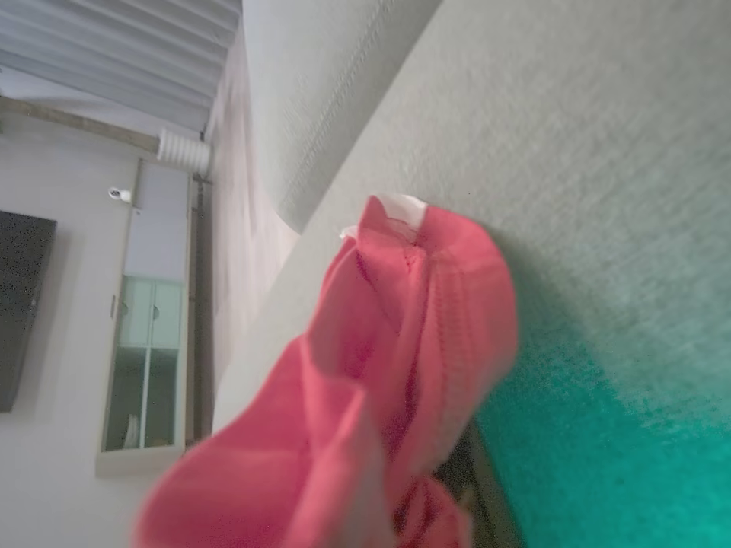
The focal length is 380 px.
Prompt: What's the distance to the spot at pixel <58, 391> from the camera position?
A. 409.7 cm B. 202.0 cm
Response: B.

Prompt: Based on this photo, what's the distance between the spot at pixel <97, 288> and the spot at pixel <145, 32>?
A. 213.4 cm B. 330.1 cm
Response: A.

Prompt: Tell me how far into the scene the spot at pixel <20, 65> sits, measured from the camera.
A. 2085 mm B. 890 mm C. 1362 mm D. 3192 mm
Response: D.

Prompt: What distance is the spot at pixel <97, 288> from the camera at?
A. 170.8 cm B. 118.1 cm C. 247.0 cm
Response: C.

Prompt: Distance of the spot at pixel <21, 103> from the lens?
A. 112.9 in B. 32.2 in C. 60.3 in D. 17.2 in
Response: A.

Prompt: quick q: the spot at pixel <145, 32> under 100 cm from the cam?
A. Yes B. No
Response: B.

